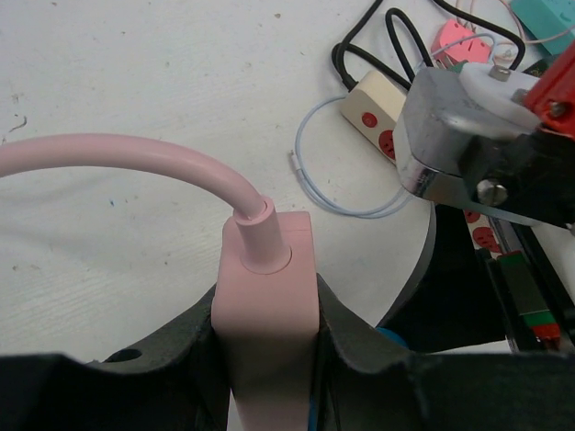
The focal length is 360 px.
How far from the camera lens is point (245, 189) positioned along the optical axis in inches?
3.36

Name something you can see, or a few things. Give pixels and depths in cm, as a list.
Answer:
- pink socket strip [270, 299]: 8.9 cm
- beige power strip [366, 106]: 32.4 cm
- desk [132, 87]: 30.9 cm

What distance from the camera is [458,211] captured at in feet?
0.506

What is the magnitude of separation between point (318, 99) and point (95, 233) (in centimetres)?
23.5

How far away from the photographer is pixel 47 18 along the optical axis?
0.993 feet

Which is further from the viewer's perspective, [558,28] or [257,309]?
[558,28]

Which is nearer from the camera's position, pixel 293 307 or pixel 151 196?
pixel 293 307

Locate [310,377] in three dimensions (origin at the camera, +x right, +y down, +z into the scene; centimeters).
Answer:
(0.7, 4.7, 10.3)

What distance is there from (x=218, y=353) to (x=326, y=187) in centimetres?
25.1

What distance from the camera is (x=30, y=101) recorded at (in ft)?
0.931

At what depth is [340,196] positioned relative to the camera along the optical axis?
0.339 m

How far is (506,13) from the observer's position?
0.472 metres

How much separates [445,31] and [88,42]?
372mm

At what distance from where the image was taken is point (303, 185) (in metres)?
0.332

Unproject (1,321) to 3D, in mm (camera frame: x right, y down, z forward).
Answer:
(-196, 72, 245)

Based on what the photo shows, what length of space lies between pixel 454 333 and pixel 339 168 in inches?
7.69

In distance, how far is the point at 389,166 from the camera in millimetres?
363

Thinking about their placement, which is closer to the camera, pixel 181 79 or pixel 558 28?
pixel 181 79
